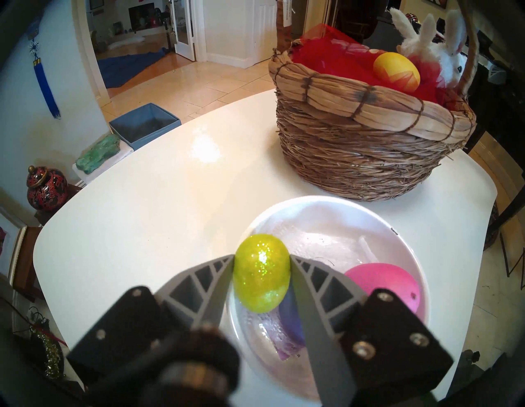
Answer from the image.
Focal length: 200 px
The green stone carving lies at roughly 0.932 metres from the camera.
